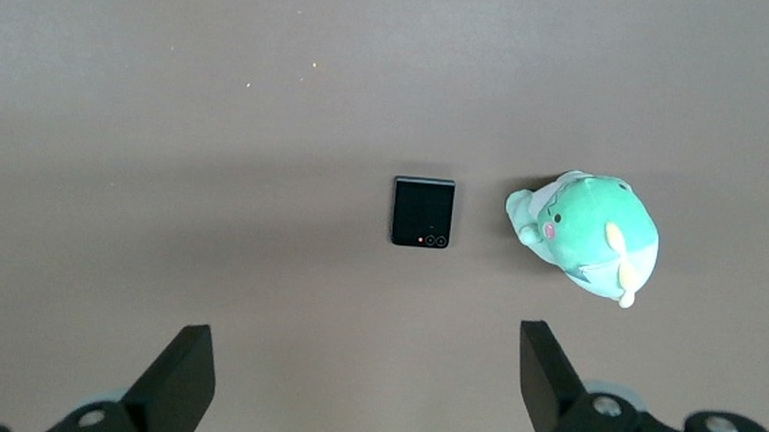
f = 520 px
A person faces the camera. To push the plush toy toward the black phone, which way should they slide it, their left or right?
right
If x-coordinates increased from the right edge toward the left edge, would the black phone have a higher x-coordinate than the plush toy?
yes
